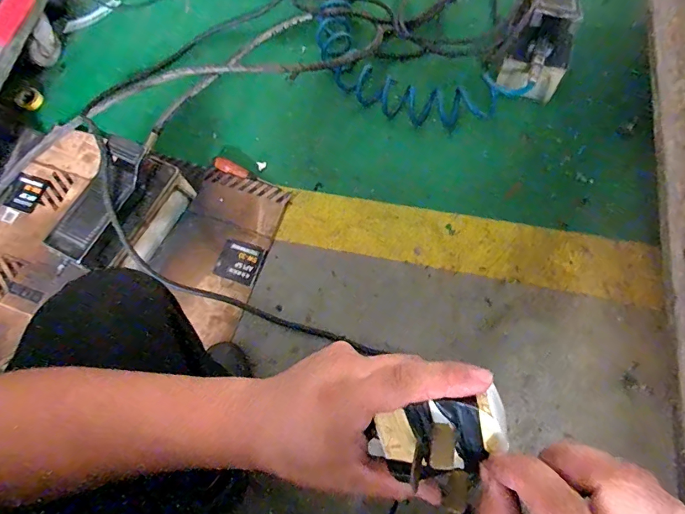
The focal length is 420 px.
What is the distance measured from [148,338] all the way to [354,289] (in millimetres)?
499

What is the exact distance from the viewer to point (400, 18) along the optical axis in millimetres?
1037

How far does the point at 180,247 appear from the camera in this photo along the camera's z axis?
0.88m

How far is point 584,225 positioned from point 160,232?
35.97 inches

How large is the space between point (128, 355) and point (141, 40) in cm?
102.8

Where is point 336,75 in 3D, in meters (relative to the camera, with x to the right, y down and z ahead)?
(-0.014, -0.431, 0.987)

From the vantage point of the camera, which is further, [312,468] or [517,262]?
[517,262]

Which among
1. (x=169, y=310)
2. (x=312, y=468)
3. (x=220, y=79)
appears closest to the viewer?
(x=312, y=468)

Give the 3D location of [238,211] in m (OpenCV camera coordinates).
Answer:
(-0.228, -0.099, 0.911)

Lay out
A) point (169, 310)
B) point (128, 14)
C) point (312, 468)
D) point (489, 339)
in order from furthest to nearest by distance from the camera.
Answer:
point (128, 14), point (489, 339), point (169, 310), point (312, 468)

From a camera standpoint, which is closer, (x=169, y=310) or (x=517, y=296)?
(x=169, y=310)

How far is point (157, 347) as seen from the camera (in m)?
0.43

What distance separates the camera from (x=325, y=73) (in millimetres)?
992

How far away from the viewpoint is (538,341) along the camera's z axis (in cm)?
83.1

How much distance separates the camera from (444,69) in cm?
98.0

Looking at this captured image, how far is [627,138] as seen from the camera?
0.93m

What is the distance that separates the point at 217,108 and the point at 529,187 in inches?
29.20

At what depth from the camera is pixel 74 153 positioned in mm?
954

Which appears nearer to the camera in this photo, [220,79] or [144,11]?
[220,79]

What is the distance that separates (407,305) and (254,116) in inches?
22.99

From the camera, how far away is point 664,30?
0.55 m

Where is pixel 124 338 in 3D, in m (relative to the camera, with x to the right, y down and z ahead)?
(-0.215, 0.080, 0.409)

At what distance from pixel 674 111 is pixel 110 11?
50.63 inches
